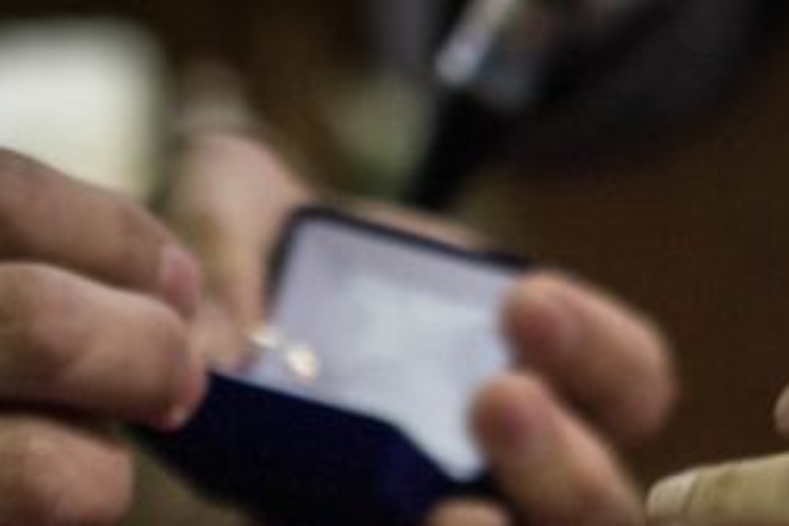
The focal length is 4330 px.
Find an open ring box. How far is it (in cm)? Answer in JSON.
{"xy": [355, 386], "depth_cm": 90.0}
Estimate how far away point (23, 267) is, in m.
0.742
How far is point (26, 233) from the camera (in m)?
0.745
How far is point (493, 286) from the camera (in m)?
0.912
